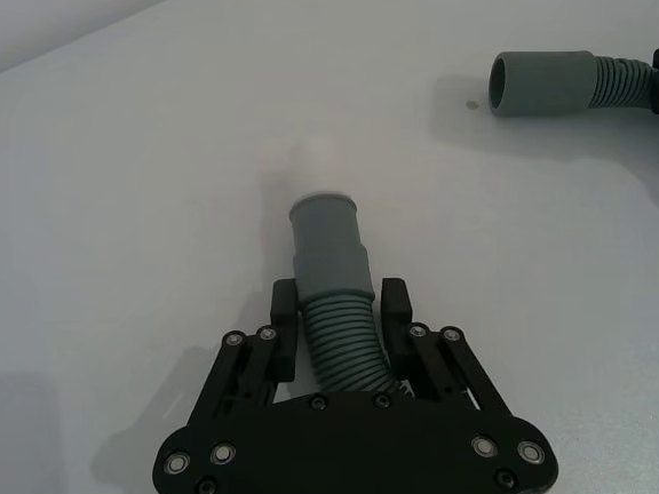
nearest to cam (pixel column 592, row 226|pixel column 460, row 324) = pixel column 460, row 324
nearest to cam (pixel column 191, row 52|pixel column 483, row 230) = pixel column 483, row 230
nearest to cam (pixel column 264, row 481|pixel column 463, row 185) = pixel column 264, row 481
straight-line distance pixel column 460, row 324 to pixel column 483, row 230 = 38 millimeters
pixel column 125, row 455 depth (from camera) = 115 millimeters
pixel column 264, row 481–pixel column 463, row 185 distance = 127 millimeters
